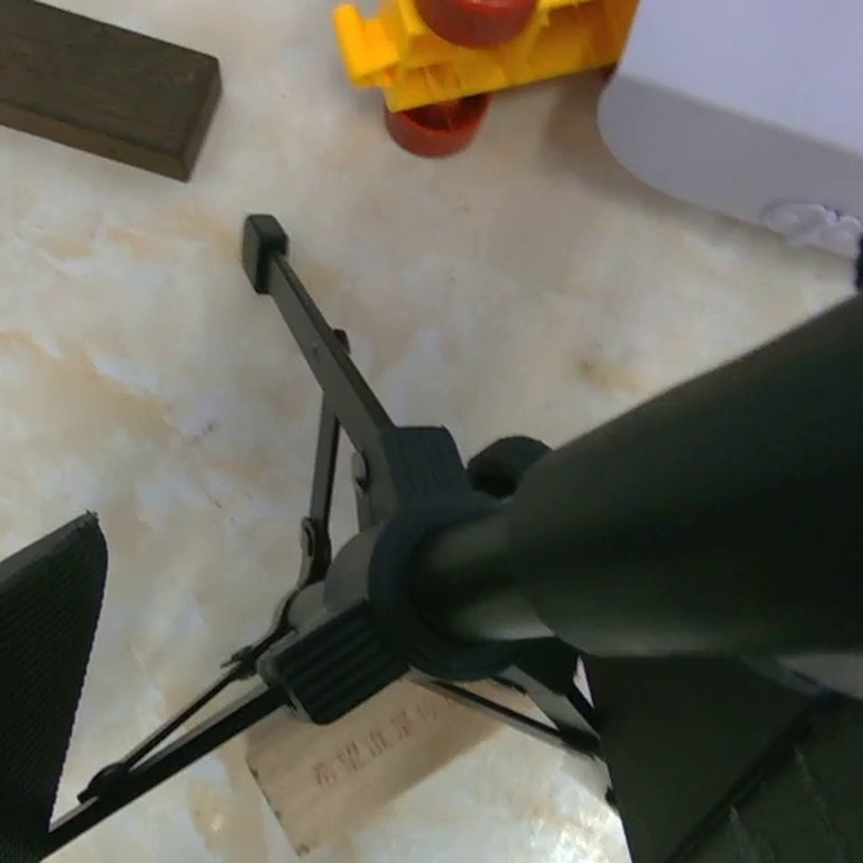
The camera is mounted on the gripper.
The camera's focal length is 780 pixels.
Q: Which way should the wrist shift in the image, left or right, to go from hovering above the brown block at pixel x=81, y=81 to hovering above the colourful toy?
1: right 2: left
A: 1
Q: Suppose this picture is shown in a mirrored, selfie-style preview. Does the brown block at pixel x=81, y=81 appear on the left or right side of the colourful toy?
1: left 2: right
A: 2
